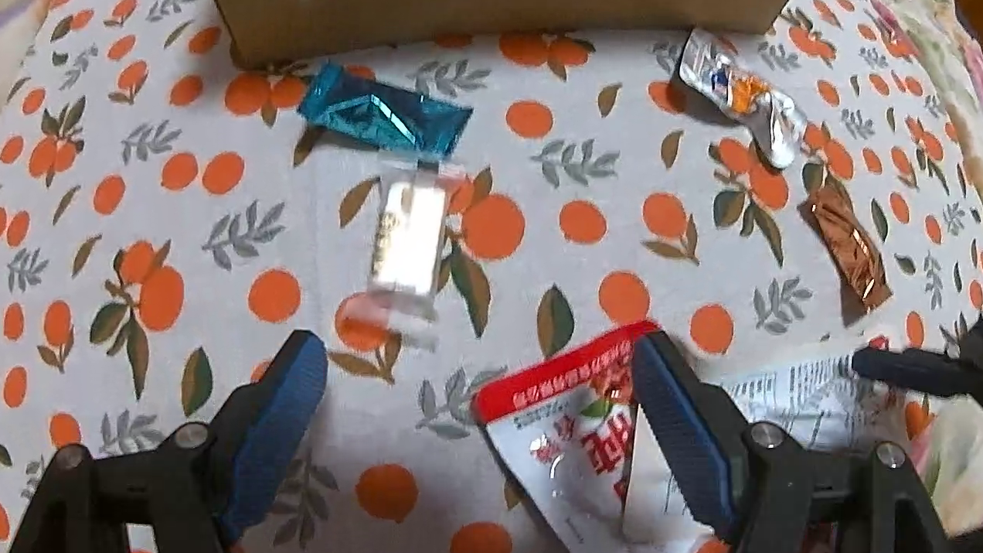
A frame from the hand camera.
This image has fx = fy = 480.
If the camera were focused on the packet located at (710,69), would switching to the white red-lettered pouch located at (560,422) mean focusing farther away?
No

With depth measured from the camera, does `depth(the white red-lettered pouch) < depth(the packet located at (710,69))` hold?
Yes

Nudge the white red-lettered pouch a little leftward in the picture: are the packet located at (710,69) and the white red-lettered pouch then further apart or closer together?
Further apart

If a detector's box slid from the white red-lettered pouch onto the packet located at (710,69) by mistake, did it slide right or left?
Right

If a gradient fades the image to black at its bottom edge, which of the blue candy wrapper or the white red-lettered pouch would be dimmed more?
The white red-lettered pouch

